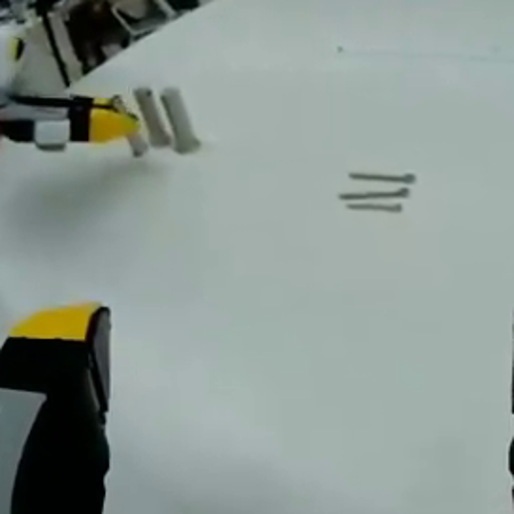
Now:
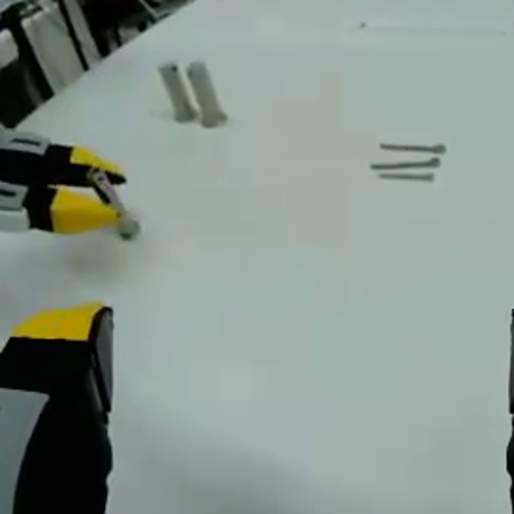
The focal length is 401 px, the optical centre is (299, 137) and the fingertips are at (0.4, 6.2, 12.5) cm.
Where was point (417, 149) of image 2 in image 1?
[386, 179]
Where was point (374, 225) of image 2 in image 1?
[342, 255]
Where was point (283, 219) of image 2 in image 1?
[253, 249]
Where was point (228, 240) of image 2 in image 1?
[200, 270]
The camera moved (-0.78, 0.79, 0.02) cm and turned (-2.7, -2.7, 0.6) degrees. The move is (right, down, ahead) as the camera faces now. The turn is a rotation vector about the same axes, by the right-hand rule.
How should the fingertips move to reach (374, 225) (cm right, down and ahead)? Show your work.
Same point in image 1: (342, 255)
Lens distortion: too large to triangulate
Depth by eye ≈ 25.3 cm
Right of the camera ≈ 4.9 cm
Down from the camera ≈ 5.7 cm
Offset = (right, down, depth) - fingertips = (4.9, 5.7, 25.3) - (0.4, 6.2, 12.5) = (4.5, -0.5, 12.8) cm
Would closing now pinch that exact spot? no
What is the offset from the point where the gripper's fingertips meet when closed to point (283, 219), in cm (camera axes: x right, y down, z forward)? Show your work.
Same point in image 1: (253, 249)
Lens distortion: too large to triangulate
Depth by eye ≈ 27.4 cm
Right of the camera = (x - centre x) * depth / focal length = (283 - 299) * 27.4 / 401 = -1.1 cm
Down from the camera = (y - centre y) * depth / focal length = (219 - 137) * 27.4 / 401 = 5.6 cm
Offset = (right, down, depth) - fingertips = (-1.1, 5.6, 27.4) - (0.4, 6.2, 12.5) = (-1.5, -0.6, 14.9) cm
Would closing now pinch that exact spot? no
